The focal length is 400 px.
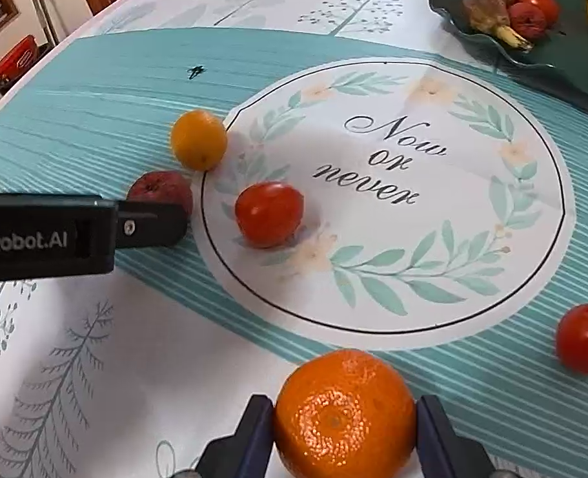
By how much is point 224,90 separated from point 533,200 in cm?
20.7

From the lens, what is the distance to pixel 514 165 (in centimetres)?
18.0

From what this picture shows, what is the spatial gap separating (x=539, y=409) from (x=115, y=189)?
0.248m

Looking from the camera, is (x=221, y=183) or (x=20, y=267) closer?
(x=20, y=267)

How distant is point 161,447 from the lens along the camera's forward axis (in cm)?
13.7

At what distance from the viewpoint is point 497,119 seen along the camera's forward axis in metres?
0.201

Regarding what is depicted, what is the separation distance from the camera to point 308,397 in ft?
0.345

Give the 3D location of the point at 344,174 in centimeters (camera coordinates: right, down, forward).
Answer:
(2.5, -3.2, 19.4)

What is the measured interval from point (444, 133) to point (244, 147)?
111mm

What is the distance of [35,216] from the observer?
83 millimetres

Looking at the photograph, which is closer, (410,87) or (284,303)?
(284,303)

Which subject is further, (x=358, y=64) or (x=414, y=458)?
(x=358, y=64)

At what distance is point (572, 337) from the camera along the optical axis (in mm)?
112

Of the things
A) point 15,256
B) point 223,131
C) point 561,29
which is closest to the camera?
point 15,256

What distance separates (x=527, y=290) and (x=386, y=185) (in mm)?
82

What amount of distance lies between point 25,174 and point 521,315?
0.355 m

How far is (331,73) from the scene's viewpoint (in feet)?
0.817

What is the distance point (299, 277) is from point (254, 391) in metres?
0.051

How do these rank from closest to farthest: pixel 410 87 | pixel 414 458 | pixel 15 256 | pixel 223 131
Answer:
1. pixel 15 256
2. pixel 414 458
3. pixel 223 131
4. pixel 410 87

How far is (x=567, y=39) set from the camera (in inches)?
9.40

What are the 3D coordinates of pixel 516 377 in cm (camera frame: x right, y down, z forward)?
(8.3, 5.0, 12.5)

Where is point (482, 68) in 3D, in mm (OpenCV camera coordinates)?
(124, -124, 233)

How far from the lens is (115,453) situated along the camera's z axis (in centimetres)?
13.8
